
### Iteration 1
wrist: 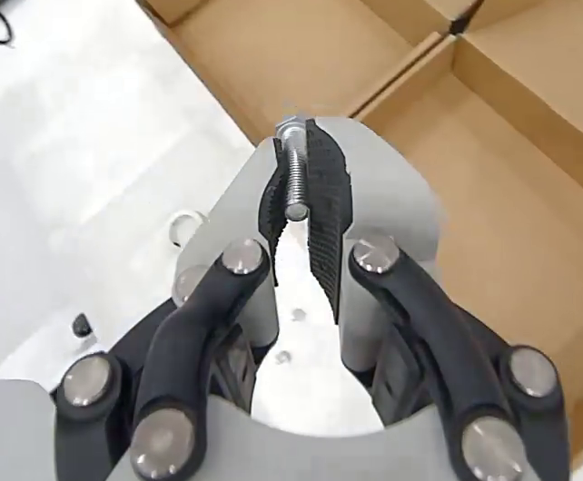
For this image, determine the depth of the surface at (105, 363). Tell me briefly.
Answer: Looks like 3.1 in.

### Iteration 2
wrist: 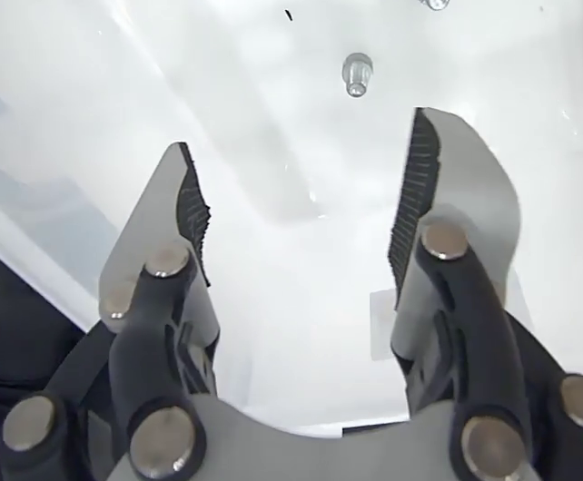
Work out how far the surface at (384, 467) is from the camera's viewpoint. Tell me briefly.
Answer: 2.5 in, roughly.
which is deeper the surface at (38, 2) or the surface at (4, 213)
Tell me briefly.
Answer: That's the surface at (38, 2).
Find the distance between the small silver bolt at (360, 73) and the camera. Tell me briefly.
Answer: Around 6.6 in.
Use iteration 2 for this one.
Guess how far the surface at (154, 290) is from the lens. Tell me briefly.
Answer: I'd estimate 3.4 in.

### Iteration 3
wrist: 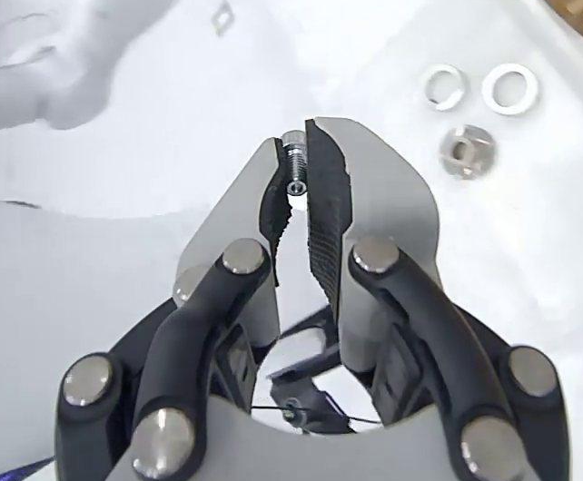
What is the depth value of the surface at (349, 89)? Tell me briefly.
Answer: Roughly 21.1 in from the viewpoint.
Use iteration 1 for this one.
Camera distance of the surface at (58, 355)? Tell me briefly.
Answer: The depth is 37.4 in.
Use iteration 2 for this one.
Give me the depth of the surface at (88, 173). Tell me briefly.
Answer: The surface at (88, 173) sits about 9.3 in away.
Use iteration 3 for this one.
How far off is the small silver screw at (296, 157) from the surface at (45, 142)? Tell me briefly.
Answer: Approximately 138.1 in.
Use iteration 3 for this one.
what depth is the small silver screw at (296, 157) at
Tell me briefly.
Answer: Its depth is about 4.9 in.
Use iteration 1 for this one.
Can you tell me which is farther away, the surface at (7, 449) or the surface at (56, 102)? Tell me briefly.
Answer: The surface at (56, 102), by depth.
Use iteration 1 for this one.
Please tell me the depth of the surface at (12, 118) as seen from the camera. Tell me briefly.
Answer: It's about 24.8 in away.
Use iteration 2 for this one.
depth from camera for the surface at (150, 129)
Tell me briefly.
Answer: I'd estimate 8.3 in.
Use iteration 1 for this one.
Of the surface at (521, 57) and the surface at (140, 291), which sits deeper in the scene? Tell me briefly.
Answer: It's the surface at (140, 291).
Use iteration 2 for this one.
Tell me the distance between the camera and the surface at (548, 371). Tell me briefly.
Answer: The surface at (548, 371) sits about 3.0 in away.
